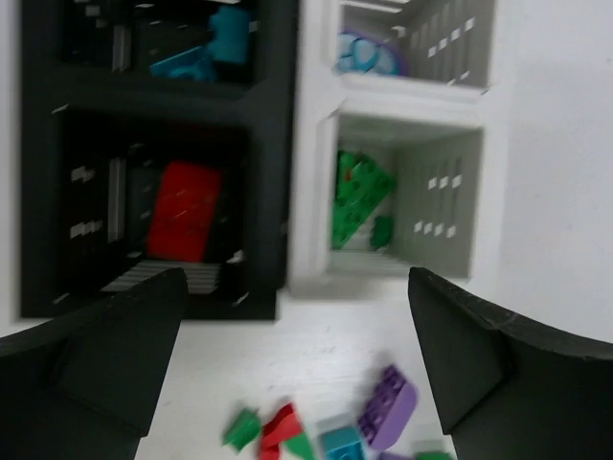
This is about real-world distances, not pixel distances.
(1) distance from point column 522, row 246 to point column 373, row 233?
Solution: Around 0.156 metres.
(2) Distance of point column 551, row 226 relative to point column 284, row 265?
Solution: Around 0.291 metres.
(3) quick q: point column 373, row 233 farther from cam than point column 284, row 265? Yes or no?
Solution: Yes.
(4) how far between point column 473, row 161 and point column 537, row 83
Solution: Around 0.209 metres.
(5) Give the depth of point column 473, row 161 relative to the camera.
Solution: Around 0.185 metres.
